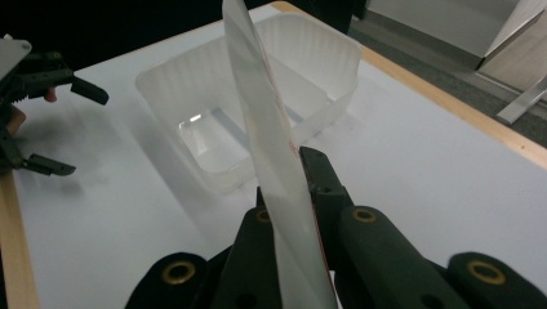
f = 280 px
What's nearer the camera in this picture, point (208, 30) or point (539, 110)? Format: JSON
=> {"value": "point (208, 30)"}
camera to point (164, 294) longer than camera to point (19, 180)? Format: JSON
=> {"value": false}
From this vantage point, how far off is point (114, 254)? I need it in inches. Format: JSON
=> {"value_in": 11}
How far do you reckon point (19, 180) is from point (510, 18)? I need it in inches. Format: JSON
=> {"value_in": 73}
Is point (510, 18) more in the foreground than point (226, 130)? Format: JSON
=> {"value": false}
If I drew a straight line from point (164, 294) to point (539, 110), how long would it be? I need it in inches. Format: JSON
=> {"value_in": 72}
